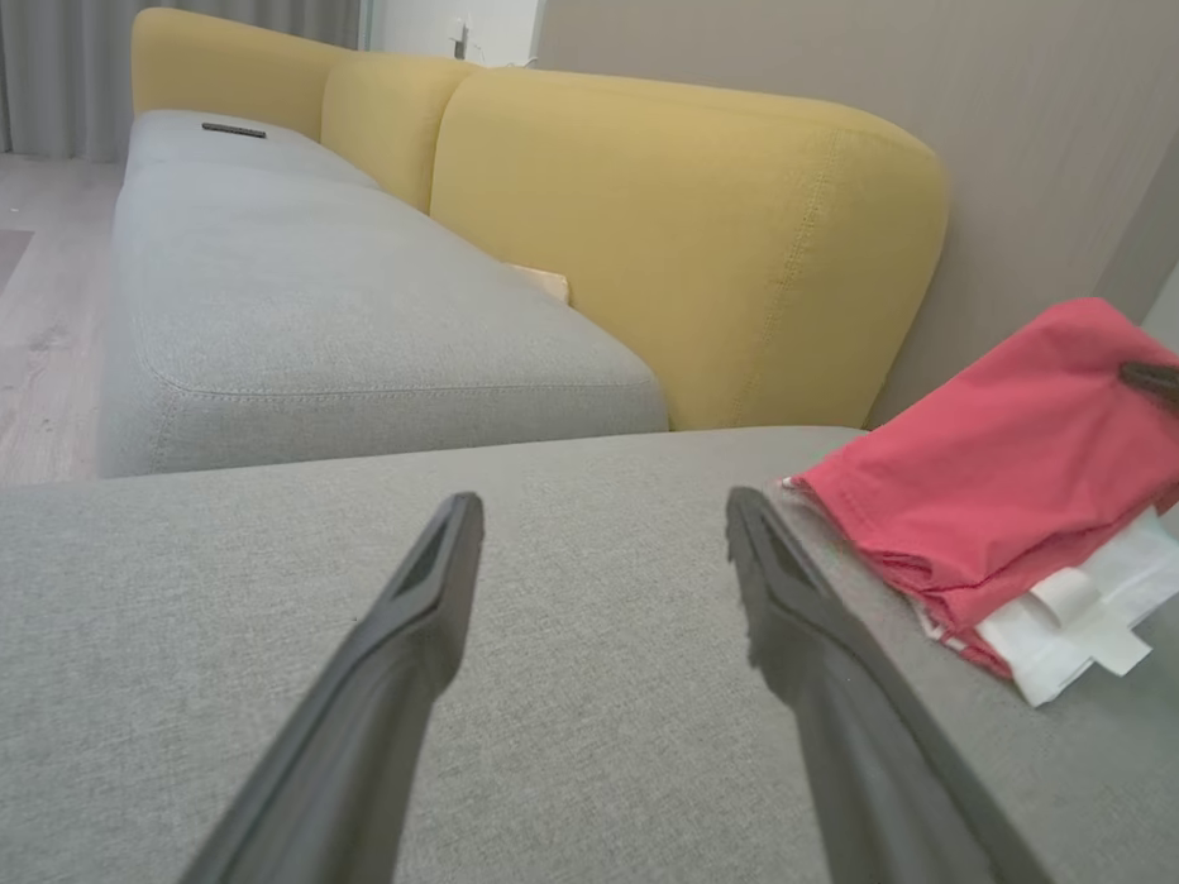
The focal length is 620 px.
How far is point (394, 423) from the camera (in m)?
0.562
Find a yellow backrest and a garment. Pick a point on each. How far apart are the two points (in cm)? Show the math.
Yellow backrest: at (731, 211), depth: about 73.3 cm
Garment: at (996, 483), depth: about 35.2 cm
Offset in the image plane: about 31.5 cm
Depth offset = 73.3 - 35.2 = 38.1 cm
Distance = sqrt(offset in the image plane^2 + depth offset^2) = sqrt(31.5^2 + 38.1^2) = 49.4 cm
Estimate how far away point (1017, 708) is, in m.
0.292
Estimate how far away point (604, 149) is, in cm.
93.6
